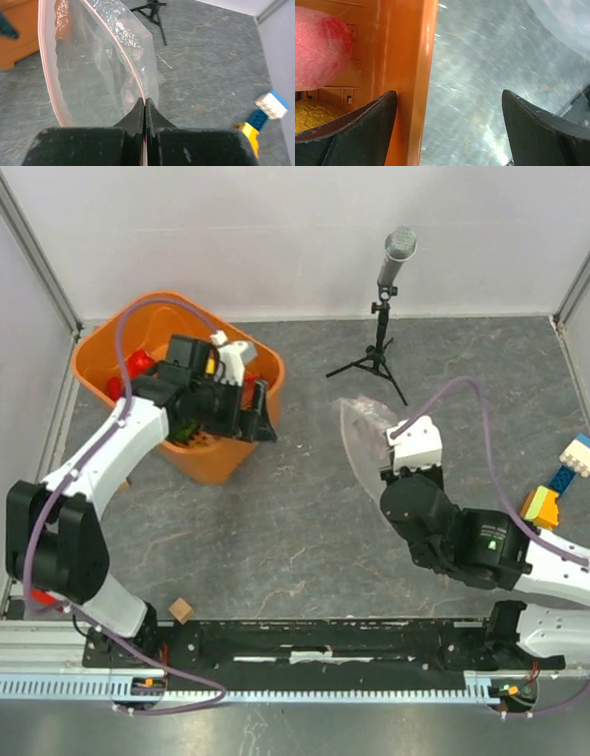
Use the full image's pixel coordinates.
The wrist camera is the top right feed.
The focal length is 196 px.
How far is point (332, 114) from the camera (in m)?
0.176
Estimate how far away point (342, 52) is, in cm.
16.5
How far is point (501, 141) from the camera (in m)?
0.380
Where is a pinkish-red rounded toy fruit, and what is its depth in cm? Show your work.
Position in the image: (302, 48)
Edges: (305, 7), (305, 90)
Span in the image = 90 - 7 = 83 px
Actual span ≈ 6.6 cm
Depth = focal length · actual span / span in the image = 196 · 6.6 / 83 = 15.6 cm
